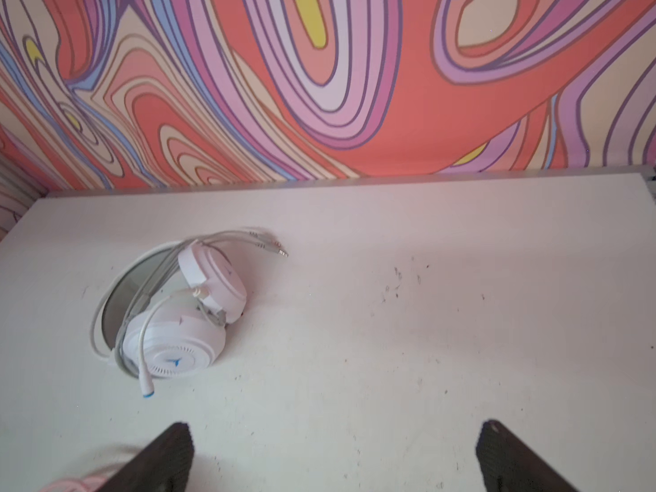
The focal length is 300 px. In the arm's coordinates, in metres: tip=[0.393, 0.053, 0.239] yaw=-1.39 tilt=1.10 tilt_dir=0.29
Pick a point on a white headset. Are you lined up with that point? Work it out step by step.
White headset: pixel (171, 339)
Spot straight below the gripper: (380, 477)
Error right in the picture ≈ -0.190 m
Error up in the picture ≈ 0.107 m
Picture right, in the arm's axes = (cos(yaw), sin(yaw)) = (cos(-1.39), sin(-1.39)) = (0.180, -0.984)
Picture up, in the arm's axes = (-sin(yaw), cos(yaw)) = (0.984, 0.180)
Move = error right × picture right + error up × picture up = -0.190 × (0.180, -0.984) + 0.107 × (0.984, 0.180) = (0.071, 0.206) m
Goal = tip + move = (0.393, 0.053) + (0.071, 0.206) = (0.464, 0.259) m
Distance to move = √(0.071² + 0.206²) = 0.218 m
Lined up (within 0.02 m)? 0.218 ≥ 0.02, so no
